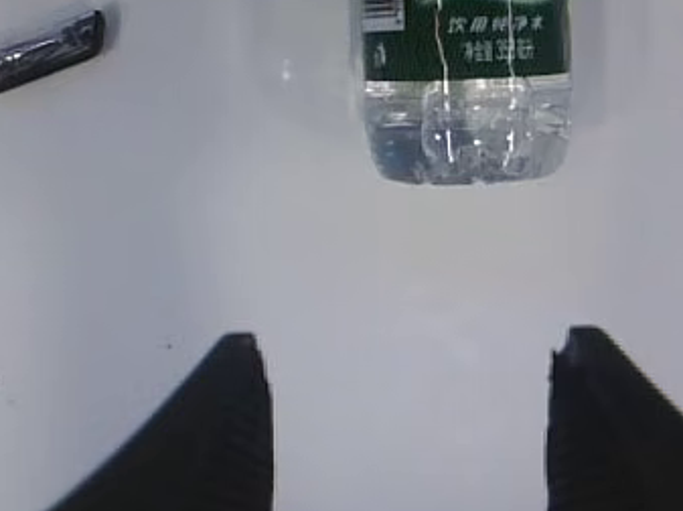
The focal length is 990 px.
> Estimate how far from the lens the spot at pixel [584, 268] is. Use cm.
I'd say 32.8 cm.
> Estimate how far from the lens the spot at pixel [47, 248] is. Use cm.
I'd say 32.8 cm.
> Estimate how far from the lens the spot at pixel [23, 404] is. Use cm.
I'd say 34.0 cm.
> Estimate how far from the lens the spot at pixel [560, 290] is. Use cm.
I'd say 33.0 cm.
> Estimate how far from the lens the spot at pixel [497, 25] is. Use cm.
I'd say 25.4 cm.
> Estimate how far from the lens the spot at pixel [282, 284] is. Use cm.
I'd say 33.1 cm.
